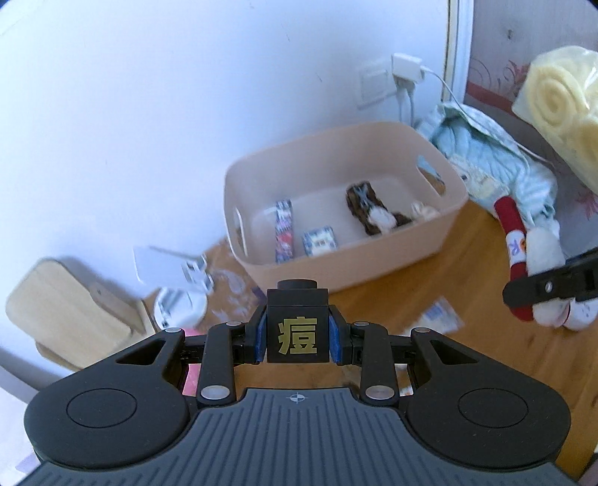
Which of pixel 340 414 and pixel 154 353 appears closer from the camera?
pixel 340 414

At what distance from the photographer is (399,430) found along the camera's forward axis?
0.041 meters

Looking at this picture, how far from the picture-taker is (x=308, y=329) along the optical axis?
11.2cm

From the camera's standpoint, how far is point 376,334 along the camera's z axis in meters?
0.085

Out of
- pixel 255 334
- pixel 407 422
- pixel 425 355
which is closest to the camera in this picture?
pixel 407 422

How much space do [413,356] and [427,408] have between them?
0.034 metres

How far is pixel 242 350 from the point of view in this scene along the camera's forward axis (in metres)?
0.090

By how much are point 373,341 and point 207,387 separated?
2.43 inches

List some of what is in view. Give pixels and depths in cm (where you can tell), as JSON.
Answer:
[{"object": "black block", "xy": [298, 329], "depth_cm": 11.2}, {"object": "wooden table", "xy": [467, 284]}, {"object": "beige bin", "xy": [336, 231]}]

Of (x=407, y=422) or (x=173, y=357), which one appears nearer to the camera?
(x=407, y=422)

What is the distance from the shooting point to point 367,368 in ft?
0.217

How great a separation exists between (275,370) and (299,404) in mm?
276

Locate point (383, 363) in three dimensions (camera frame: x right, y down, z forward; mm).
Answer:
(29, 39, 68)

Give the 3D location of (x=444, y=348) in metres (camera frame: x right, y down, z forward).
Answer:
(0.059, 0.040, 0.073)

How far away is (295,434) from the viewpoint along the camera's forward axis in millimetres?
43

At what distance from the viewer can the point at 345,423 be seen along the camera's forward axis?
0.046 metres

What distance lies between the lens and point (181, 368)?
7.6 centimetres

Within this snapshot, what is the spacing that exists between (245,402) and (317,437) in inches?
0.91
